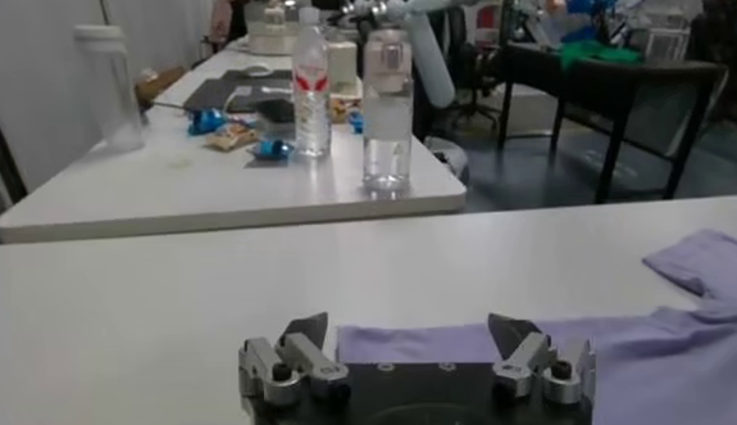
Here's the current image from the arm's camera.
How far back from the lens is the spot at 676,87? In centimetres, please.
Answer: 228.2 centimetres
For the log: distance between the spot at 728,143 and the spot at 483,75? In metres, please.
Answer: 2.153 metres
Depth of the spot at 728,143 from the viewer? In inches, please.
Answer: 136.5 inches
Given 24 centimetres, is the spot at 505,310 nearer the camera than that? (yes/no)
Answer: No
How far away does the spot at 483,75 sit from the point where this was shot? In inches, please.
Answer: 143.1 inches
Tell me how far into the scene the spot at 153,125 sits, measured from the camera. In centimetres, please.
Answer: 90.9 centimetres
